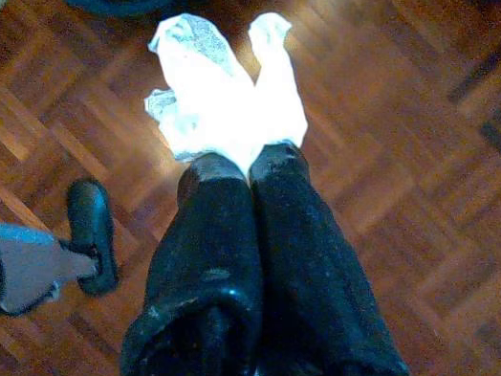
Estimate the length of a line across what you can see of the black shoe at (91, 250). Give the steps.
Physical size: about 19.4 cm
Edges: (84, 179), (96, 295)
Size in the image = sqrt((96 - 84)^2 + (295 - 179)^2) = 117 px
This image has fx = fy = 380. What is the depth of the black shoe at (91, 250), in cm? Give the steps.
Distance from the camera = focal length * physical size / size in the image = 380 * 19.4 / 117 = 63.0 cm
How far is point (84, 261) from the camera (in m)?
0.566
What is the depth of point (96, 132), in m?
0.635
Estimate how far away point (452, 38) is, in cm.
58.8
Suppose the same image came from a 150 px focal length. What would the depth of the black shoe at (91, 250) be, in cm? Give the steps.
Distance from the camera = focal length * physical size / size in the image = 150 * 19.4 / 117 = 24.9 cm
